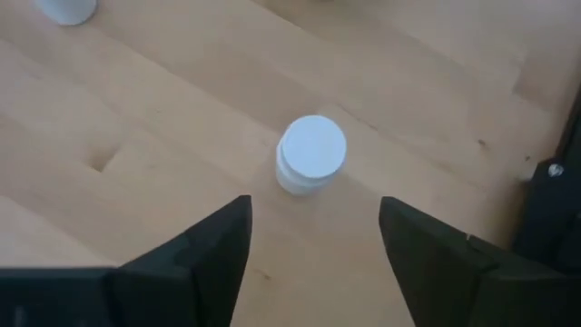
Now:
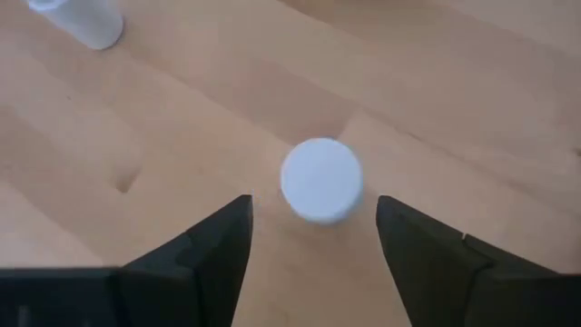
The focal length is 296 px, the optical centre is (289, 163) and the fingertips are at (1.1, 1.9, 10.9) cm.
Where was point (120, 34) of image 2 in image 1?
[92, 14]
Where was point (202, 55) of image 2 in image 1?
[182, 43]
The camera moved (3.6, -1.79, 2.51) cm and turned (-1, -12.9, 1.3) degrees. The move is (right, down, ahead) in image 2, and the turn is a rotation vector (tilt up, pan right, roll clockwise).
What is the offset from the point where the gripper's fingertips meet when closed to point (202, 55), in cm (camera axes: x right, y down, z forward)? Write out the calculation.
Same point in image 1: (182, 43)
Lens distortion: small
With the camera's turn undone = (182, 43) rotated by (1, 12.9, -1.3) degrees = (250, 45)
Shift in x = 250 − 202 = 48 px
Pixels from centre = 250 − 289 = -39 px
Depth = (focal length × move right − pixels from centre × move ahead) ÷ shift = (296 × 3.6 − (-39) × 2.51) ÷ 48 = (1065.6 − (-97.89)) ÷ 48 = 1163.49 ÷ 48 = 24.2 cm
Right of the camera = (x − centre x) × depth ÷ focal length = (202 − 289) × 24.2 ÷ 296 = -7.1 cm
Down from the camera = (y − centre y) × depth ÷ focal length = (55 − 163) × 24.2 ÷ 296 = -8.8 cm
From the fingertips = (right, down, depth) − fingertips = (-7.1, -8.8, 24.2) − (1.1, 1.9, 10.9) = (-8.2, -10.7, 13.3) cm
Between the fingers? no
